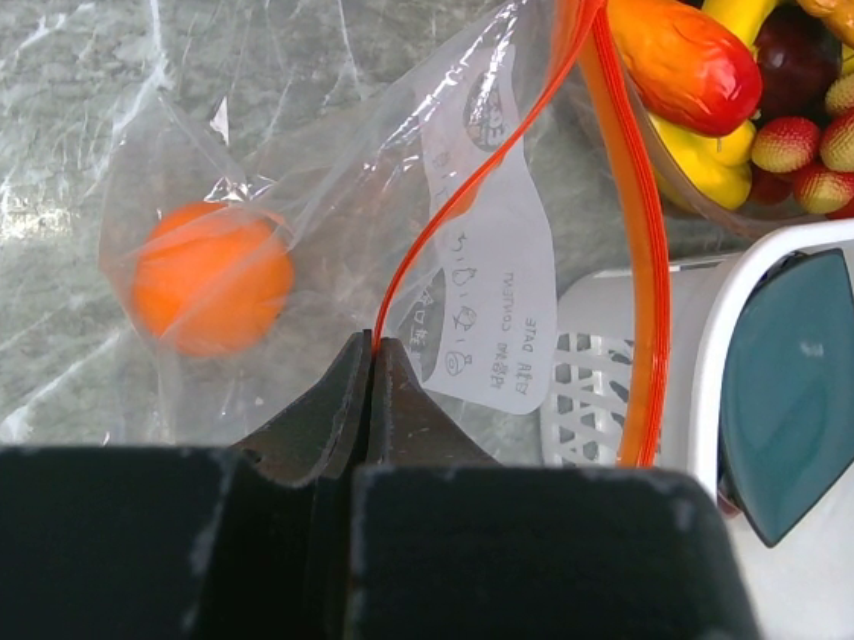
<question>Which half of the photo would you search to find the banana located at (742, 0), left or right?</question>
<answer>right</answer>
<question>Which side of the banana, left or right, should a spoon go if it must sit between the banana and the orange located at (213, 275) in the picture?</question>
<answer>left</answer>
